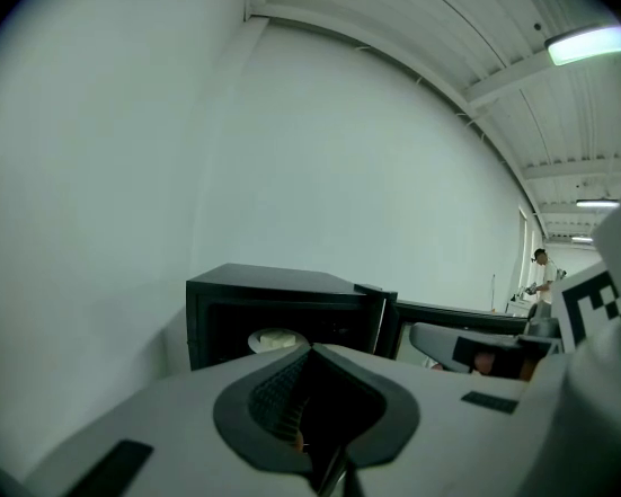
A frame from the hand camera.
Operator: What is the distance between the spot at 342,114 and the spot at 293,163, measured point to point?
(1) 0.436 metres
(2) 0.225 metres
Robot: 1
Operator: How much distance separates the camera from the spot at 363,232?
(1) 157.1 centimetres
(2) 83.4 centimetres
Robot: 2
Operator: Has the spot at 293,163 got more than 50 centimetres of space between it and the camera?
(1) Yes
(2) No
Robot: 1
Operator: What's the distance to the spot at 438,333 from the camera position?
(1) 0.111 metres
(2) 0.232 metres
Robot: 1
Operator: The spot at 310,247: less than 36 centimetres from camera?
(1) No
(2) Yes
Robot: 1
